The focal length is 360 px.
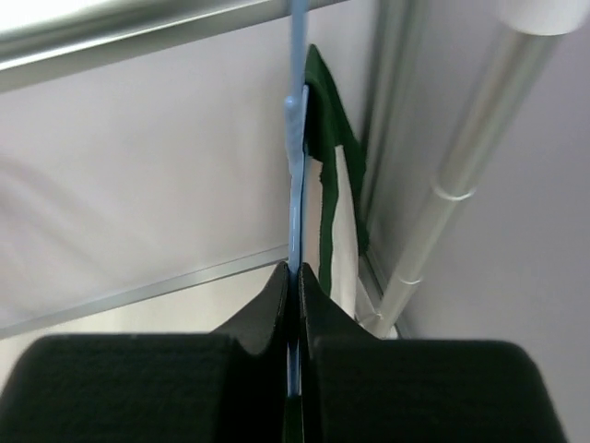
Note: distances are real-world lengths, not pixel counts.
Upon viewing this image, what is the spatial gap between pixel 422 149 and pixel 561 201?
0.515 feet

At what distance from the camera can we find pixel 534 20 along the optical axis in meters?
0.174

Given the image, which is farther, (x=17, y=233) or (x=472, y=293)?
(x=17, y=233)

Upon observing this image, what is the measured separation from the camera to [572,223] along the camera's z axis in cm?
21.1

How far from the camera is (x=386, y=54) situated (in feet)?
1.054

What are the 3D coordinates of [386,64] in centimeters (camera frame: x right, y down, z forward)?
(8.0, -14.3, 32.9)

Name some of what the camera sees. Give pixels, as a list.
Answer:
- blue hanger (295, 175)

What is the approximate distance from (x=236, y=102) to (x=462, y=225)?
23.4 centimetres

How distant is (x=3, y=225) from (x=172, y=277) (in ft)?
0.781

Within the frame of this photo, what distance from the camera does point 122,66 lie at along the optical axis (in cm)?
27.0

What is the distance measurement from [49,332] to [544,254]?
0.637 metres

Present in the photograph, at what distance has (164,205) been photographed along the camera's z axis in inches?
16.50

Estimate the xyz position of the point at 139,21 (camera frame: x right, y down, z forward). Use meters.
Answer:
(-0.110, -0.137, 0.247)

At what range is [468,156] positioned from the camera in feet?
0.838

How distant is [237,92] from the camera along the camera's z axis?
12.63 inches

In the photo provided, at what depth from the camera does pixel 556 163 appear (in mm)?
211

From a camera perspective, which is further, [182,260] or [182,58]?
[182,260]

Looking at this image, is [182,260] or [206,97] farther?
[182,260]
